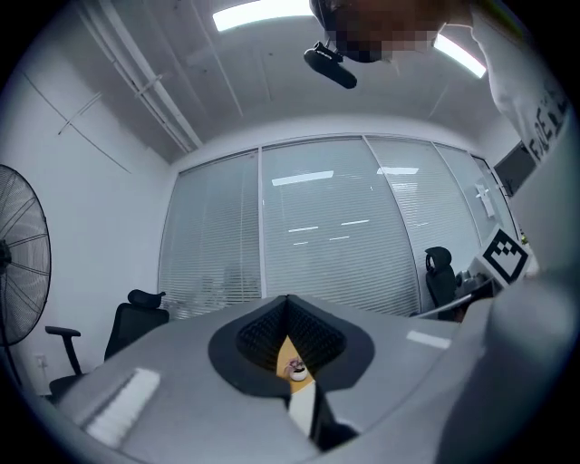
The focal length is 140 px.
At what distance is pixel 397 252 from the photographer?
2.715ft

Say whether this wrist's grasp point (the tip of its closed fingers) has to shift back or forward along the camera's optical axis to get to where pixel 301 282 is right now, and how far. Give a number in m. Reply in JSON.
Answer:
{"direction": "forward", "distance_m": 0.753}

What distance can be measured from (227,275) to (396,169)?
1.730 metres

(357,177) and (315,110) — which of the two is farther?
(315,110)

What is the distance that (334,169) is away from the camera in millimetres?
1106

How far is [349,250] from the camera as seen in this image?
88.5cm

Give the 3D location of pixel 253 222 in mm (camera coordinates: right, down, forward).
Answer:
(-265, -62, 1039)

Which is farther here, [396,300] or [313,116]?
[313,116]

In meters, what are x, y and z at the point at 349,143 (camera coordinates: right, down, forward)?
(0.637, -0.895, 1.191)

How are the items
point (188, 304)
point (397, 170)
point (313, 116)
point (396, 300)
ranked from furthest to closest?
point (313, 116) > point (397, 170) > point (188, 304) > point (396, 300)

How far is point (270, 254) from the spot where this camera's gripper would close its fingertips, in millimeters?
854

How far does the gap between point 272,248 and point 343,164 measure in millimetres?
963

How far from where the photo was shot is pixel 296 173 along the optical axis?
113.4 centimetres

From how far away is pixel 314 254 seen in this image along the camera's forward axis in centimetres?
91.1

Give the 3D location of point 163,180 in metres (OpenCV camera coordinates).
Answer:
(-1.541, -0.621, 1.295)

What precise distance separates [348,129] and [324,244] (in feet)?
4.413

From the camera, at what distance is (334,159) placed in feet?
3.732

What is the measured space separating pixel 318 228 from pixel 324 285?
39.0 cm

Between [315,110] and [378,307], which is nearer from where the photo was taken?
[378,307]

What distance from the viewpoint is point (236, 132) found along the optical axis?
1.436m

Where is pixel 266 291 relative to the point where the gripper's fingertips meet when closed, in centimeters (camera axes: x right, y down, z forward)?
(-14.4, 35.4, 74.9)

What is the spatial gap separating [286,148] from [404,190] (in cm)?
118.0

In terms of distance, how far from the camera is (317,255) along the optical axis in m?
0.906

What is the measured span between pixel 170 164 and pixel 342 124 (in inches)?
89.41

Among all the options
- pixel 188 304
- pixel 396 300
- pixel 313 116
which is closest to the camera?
pixel 396 300

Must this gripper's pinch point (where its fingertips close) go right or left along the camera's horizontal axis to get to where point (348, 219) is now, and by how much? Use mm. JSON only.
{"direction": "right", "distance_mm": 442}

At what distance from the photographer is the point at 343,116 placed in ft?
4.380
